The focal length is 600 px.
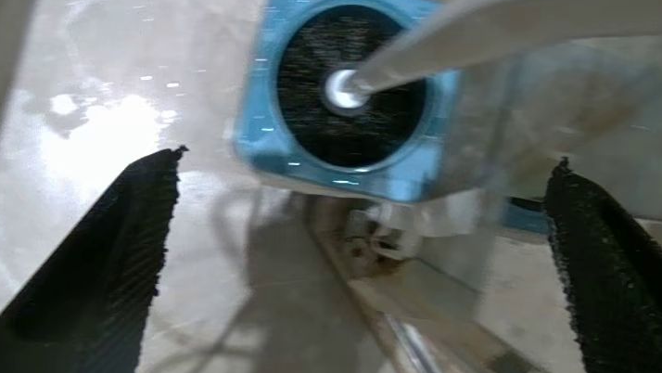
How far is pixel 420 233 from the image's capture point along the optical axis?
0.339 m

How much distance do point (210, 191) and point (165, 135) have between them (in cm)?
5.5

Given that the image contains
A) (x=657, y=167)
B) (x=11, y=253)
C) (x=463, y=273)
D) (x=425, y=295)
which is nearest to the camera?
(x=463, y=273)

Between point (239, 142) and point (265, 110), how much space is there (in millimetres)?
20

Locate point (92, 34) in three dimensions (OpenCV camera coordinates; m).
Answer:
(-0.177, -0.112, 0.433)

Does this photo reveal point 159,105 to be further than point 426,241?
Yes

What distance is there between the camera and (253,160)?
297 mm

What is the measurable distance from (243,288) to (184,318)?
5.2 centimetres

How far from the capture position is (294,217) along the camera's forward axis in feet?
1.569

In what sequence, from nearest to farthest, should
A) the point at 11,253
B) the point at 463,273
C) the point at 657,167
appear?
1. the point at 463,273
2. the point at 11,253
3. the point at 657,167

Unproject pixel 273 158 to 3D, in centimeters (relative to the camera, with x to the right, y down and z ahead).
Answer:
(-2.9, -1.4, 29.9)

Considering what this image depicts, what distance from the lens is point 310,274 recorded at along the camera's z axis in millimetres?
485

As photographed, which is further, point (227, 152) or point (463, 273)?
point (227, 152)

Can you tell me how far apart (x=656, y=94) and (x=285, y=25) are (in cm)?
37.2

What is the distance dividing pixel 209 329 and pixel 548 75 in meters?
0.342

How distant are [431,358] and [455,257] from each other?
0.663 feet

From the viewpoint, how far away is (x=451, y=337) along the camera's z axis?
0.286 meters

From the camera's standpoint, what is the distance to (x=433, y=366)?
47.1cm

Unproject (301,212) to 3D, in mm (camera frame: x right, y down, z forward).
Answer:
(-25, 21, 479)

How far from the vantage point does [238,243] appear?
0.470 m

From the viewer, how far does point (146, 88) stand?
445 mm

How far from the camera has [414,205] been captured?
32.0cm
